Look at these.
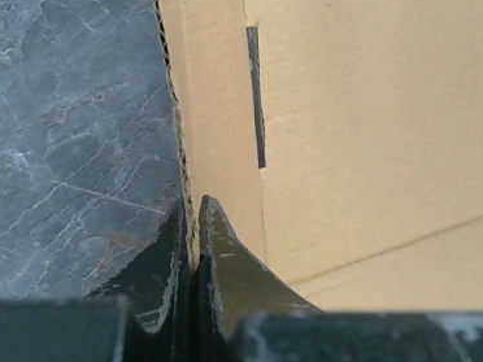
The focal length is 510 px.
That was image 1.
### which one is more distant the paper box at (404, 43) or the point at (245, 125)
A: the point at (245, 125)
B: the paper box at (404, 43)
B

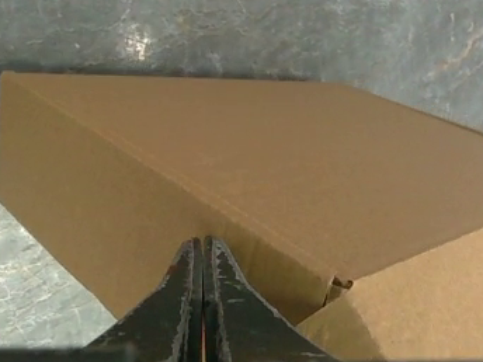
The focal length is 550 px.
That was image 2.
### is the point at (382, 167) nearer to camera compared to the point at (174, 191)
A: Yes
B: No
B

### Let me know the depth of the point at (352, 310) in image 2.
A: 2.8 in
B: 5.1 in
B

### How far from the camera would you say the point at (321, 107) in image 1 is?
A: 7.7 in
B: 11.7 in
A

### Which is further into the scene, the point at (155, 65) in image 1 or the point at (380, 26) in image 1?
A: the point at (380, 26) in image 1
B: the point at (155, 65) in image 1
B

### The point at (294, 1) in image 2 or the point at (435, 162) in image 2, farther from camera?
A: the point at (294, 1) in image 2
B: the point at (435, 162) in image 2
A

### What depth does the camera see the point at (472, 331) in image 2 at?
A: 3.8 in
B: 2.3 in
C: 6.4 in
C

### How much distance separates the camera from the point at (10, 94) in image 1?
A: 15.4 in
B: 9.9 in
B

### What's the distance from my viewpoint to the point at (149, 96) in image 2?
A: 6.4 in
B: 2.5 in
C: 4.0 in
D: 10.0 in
D

